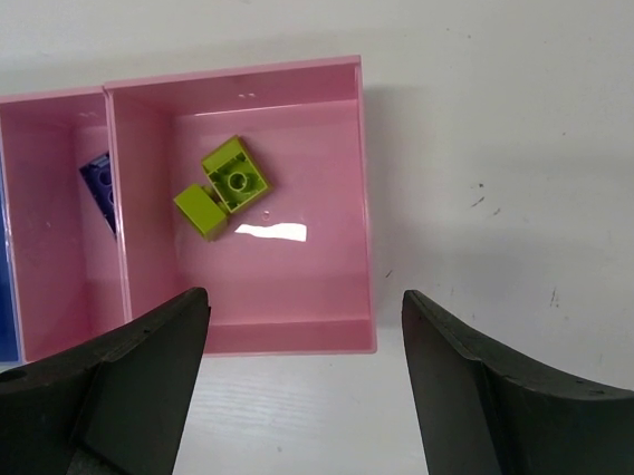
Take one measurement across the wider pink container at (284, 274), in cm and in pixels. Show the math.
Physical size ≈ 23.1 cm
Opposite edges: (12, 238), (365, 204)
Apparent size = √((365 - 12)² + (238 - 204)²) = 355 px
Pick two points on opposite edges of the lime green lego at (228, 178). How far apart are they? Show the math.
Physical size ≈ 3.3 cm
Opposite edges: (213, 189), (253, 163)
Apparent size = √((253 - 213)² + (189 - 163)²) = 48 px
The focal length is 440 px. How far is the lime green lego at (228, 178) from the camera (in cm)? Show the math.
Depth = focal length · physical size / apparent size = 440 · 3.3 / 48 = 30.2 cm
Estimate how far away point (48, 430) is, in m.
0.064
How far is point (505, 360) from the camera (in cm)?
8.6
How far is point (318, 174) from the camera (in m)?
0.315
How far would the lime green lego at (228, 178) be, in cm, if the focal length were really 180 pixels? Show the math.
Depth = focal length · physical size / apparent size = 180 · 3.3 / 48 = 12.4 cm
